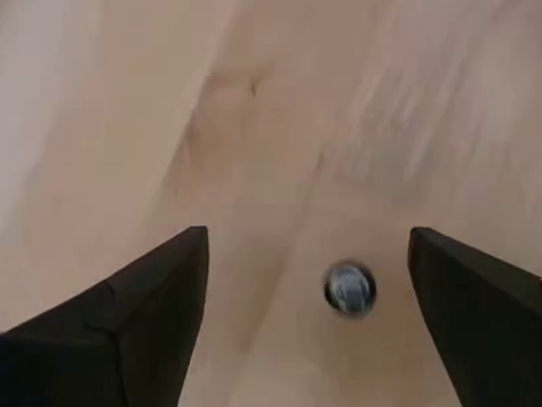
> Fingertips: closer than 2 inches to the small battery at pixel x=349, y=287? (yes/no)
yes
